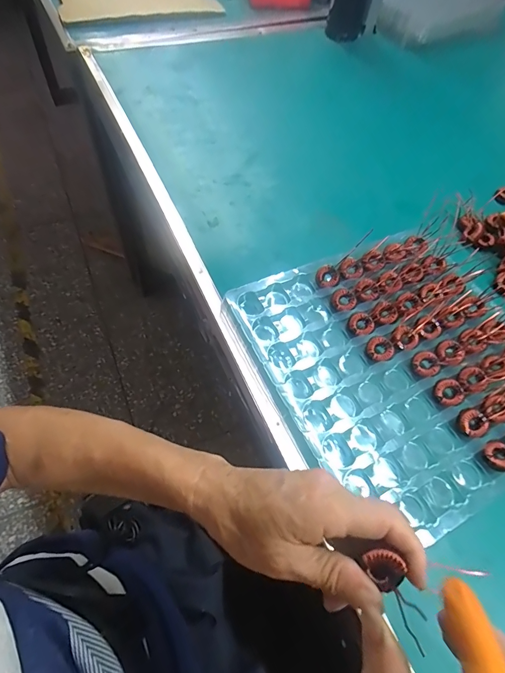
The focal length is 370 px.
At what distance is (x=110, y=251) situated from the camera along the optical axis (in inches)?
51.61

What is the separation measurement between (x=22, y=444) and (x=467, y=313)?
18.26 inches

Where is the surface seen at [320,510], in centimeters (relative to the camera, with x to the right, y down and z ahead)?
(3.7, 9.7, 21.1)

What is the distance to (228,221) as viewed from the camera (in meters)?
0.49

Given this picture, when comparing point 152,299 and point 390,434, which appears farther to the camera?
point 152,299

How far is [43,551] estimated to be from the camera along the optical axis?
0.39 meters

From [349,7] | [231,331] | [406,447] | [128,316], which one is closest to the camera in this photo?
[406,447]

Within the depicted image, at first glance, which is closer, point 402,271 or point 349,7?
point 402,271

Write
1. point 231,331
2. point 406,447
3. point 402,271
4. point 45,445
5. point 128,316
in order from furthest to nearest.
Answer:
1. point 128,316
2. point 402,271
3. point 231,331
4. point 406,447
5. point 45,445

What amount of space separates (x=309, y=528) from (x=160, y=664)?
224mm

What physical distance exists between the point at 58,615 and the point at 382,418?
1.057 ft

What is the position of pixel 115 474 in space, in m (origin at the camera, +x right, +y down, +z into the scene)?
(-0.104, 0.104, 0.275)

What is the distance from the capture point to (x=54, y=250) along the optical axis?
4.183 ft

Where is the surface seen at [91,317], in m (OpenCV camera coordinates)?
(-0.533, -0.062, 1.183)

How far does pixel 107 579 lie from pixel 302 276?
0.37m

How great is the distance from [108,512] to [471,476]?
386mm

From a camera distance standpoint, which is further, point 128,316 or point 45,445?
point 128,316

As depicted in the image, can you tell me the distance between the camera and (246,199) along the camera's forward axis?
518mm

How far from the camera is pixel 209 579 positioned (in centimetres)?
37.3

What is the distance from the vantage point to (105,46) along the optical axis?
27.32 inches

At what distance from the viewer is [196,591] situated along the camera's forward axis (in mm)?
360

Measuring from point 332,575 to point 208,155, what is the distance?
21.48 inches

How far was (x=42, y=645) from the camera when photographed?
26.9 centimetres
